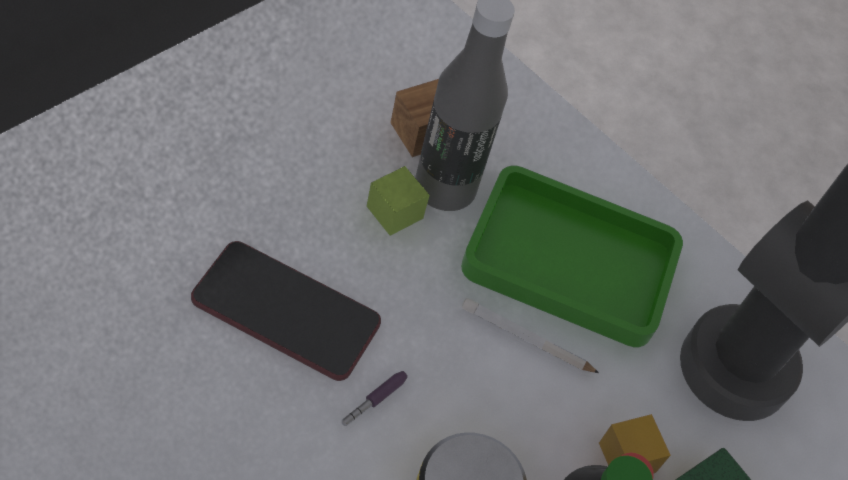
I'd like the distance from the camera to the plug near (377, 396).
90.7 centimetres.
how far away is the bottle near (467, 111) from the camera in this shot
92.1 centimetres.
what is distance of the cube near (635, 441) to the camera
89.0 centimetres.
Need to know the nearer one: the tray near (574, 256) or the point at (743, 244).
The tray near (574, 256).
